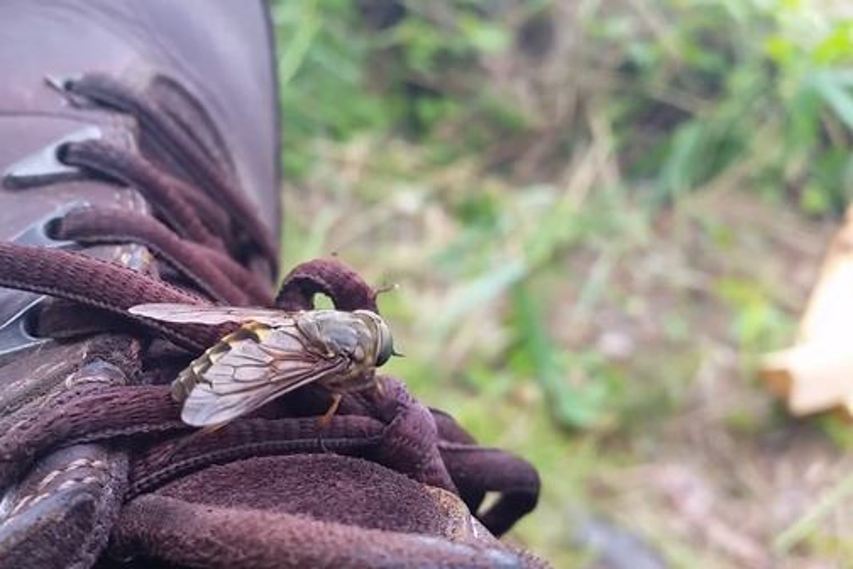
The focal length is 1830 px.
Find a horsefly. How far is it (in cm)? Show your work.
Position in the image: (271, 358)
Edge pixels: (173, 381), (393, 348)
Apparent size = sqrt((393 - 173)^2 + (381 - 348)^2) = 222 px
Real size: about 2.4 cm
Distance = focal length * real size / apparent size = 1830 * 2.4 / 222 = 19.8 cm
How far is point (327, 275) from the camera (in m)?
0.212
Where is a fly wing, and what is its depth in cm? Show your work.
Position in the image: (254, 376)
Edge pixels: (180, 415), (341, 356)
Apparent size = sqrt((341 - 180)^2 + (415 - 356)^2) = 171 px
Real size: about 1.8 cm
Distance = focal length * real size / apparent size = 1830 * 1.8 / 171 = 19.3 cm
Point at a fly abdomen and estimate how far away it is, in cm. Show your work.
Position in the image: (212, 358)
Edge pixels: (173, 392), (263, 324)
Apparent size = sqrt((263 - 173)^2 + (392 - 324)^2) = 113 px
Real size: about 1.1 cm
Distance = focal length * real size / apparent size = 1830 * 1.1 / 113 = 17.8 cm
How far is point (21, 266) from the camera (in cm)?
21.0
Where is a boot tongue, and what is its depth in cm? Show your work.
Position in the image: (320, 491)
Edge pixels: (158, 491), (466, 512)
Apparent size = sqrt((466 - 158)^2 + (512 - 491)^2) = 309 px
Real size: about 3.1 cm
Distance = focal length * real size / apparent size = 1830 * 3.1 / 309 = 18.4 cm
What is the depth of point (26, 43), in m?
0.281
